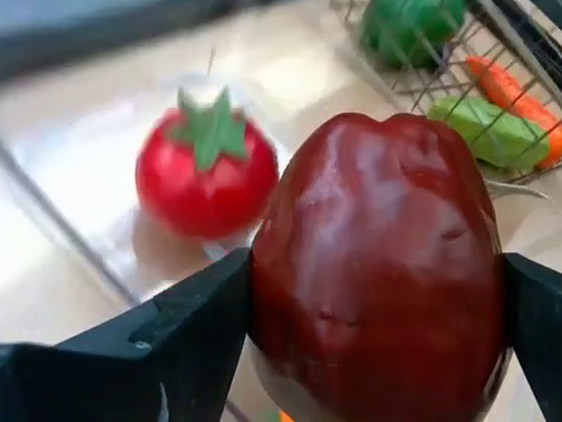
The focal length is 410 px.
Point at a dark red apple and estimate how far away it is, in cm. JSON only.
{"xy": [376, 264], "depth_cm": 8.2}
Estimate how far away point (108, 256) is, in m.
0.206
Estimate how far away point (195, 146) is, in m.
0.177
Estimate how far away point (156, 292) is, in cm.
20.8
